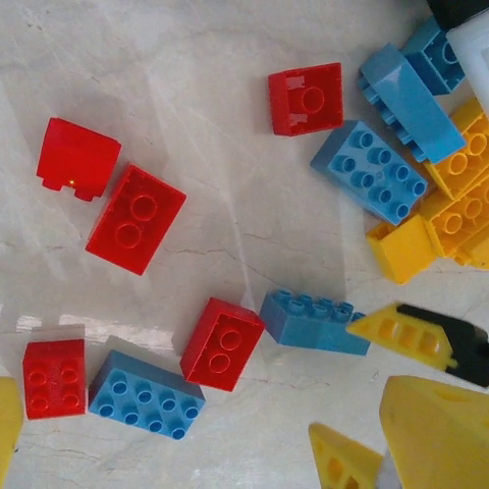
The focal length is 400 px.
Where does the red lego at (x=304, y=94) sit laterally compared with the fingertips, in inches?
With respect to the gripper tips, the lateral displacement of the red lego at (x=304, y=94) is 2.1 in right.
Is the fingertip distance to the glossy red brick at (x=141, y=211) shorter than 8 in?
Yes.
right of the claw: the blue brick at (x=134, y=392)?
No.
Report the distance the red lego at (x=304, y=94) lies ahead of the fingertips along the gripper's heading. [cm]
Looking down the gripper's axis, the fingertips are behind the red lego at (x=304, y=94) by 14.6 cm.
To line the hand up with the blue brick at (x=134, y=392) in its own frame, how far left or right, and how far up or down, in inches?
The in-plane displacement from the gripper axis to the blue brick at (x=134, y=392) amounts to 1.4 in left and 4.1 in down.
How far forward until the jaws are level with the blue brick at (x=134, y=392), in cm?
The along-axis distance from the fingertips to the blue brick at (x=134, y=392) works out to 10.1 cm.
